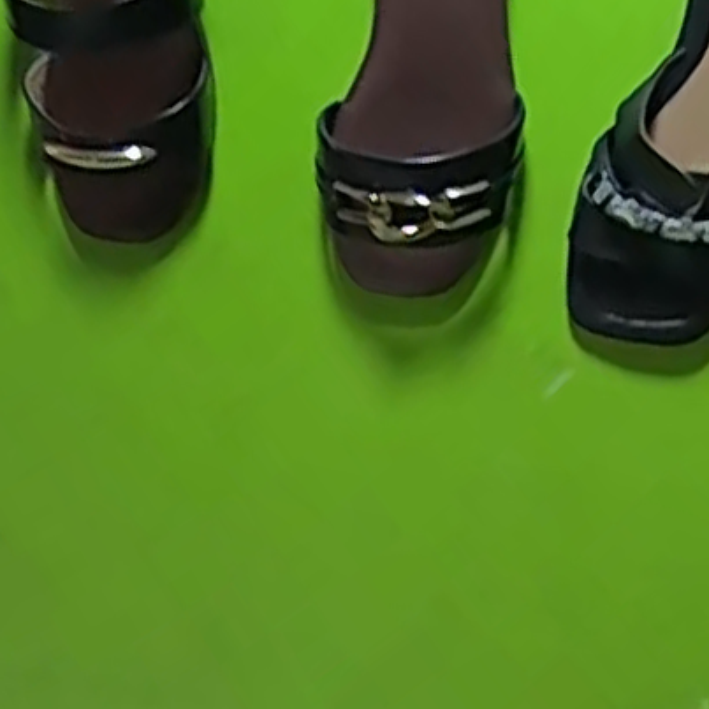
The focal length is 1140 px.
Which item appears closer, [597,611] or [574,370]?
[574,370]

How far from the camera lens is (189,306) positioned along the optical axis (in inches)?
24.45

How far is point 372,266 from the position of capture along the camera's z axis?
0.556 metres

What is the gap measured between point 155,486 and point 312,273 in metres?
0.211

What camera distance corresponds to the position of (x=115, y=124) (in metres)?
0.536

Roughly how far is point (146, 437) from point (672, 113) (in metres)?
0.370

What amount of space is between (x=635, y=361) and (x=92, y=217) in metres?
0.285

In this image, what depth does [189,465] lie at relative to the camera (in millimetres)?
705

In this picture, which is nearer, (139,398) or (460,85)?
(460,85)

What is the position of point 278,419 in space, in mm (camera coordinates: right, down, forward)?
(-44, 38, 669)

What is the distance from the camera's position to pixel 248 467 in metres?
0.699

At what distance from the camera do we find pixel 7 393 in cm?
68.2

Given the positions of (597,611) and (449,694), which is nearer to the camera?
(597,611)

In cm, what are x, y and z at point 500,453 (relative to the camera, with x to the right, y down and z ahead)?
(8.1, 5.5, 63.5)

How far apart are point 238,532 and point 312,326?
0.182 metres

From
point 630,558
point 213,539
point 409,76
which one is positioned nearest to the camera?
point 409,76

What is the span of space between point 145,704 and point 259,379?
11.31 inches

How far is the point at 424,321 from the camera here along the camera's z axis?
589 mm

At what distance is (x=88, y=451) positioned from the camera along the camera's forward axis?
0.707 meters

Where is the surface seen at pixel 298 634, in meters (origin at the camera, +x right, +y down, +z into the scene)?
(-0.037, 0.184, 0.758)

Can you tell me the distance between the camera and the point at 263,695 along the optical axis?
0.780 metres

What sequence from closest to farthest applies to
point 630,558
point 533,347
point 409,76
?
point 409,76, point 533,347, point 630,558

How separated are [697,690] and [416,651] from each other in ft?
0.569
